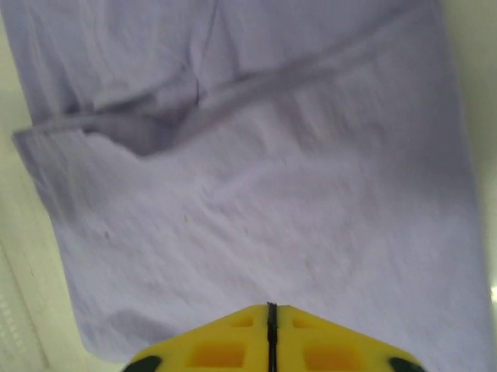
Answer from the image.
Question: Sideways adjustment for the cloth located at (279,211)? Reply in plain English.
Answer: Estimate: 0.3 cm right.

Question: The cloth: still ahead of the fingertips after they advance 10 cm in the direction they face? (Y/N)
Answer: N

